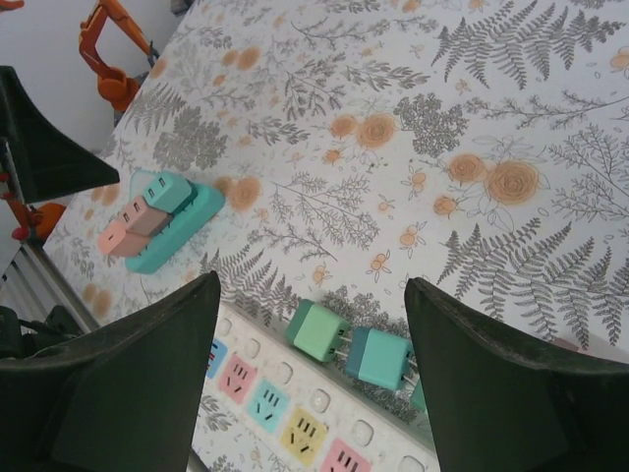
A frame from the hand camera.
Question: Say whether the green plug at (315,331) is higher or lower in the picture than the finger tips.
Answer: Lower.

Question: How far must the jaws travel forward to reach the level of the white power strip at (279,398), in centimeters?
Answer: 2.4 cm.

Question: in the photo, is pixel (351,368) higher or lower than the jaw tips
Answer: Lower.

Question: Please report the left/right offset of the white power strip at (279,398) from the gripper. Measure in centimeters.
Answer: 3.0 cm to the left.

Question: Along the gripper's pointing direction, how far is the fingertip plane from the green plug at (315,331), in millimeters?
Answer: 72 mm.

